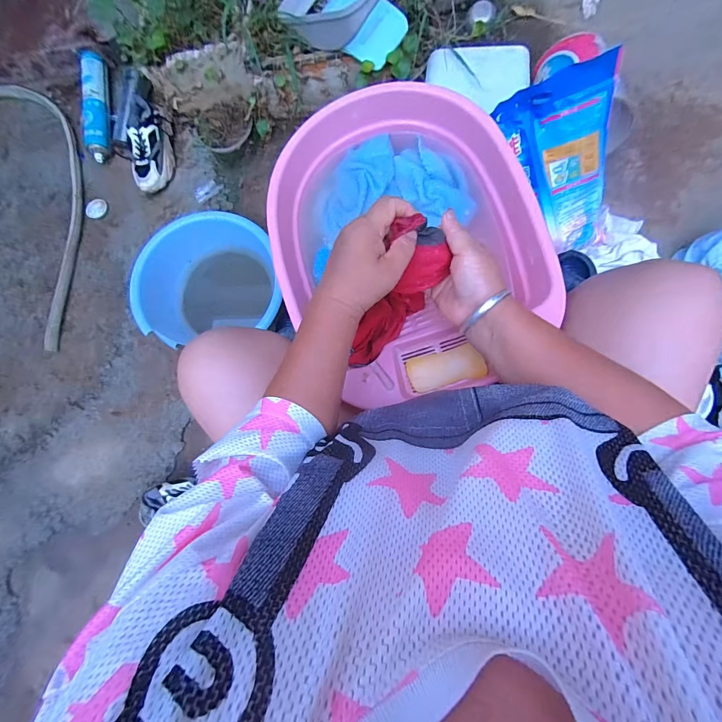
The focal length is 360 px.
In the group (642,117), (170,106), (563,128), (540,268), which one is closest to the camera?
(540,268)

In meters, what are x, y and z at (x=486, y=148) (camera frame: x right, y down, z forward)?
(0.178, -0.300, 0.505)

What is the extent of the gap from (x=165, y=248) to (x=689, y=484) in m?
1.002

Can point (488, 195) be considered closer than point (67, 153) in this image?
Yes

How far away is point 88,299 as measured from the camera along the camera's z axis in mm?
1028

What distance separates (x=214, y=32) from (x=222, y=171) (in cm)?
29.3

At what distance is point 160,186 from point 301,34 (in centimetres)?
51.7

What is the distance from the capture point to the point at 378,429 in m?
0.316

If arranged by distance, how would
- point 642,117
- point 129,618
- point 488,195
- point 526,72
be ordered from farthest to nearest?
point 642,117
point 526,72
point 488,195
point 129,618

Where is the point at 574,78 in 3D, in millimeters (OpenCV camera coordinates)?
(355, -471, 595)

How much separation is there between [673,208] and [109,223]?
1.440 metres

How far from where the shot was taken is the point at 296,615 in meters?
0.172

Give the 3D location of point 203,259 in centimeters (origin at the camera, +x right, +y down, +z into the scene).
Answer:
(-42.2, -27.3, 96.1)

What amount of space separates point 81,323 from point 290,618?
1161 millimetres

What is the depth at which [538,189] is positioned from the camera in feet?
2.336

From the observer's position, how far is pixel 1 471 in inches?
38.79

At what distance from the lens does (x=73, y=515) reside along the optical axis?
957mm

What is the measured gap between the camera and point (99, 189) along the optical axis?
1019mm

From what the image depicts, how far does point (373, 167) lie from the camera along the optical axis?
0.568m

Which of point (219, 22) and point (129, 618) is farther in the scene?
point (219, 22)

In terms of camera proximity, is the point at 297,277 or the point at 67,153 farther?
the point at 67,153

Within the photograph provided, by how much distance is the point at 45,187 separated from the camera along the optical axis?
3.346 feet

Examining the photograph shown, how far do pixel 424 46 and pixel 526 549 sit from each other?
3.831 feet
